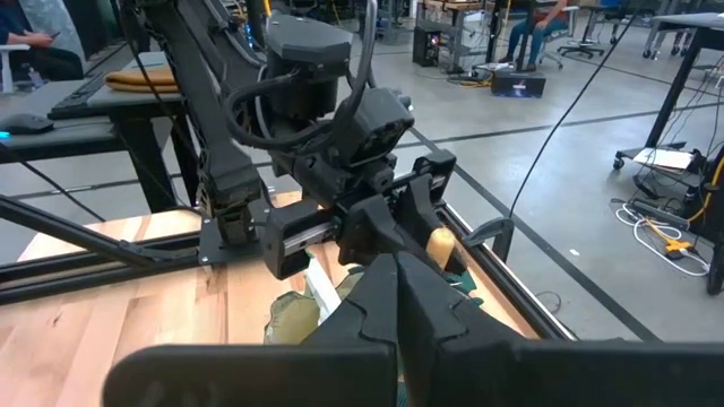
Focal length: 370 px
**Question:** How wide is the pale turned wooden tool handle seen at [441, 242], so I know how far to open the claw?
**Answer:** 1.8 cm

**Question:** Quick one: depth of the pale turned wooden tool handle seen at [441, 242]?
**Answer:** 24.5 cm

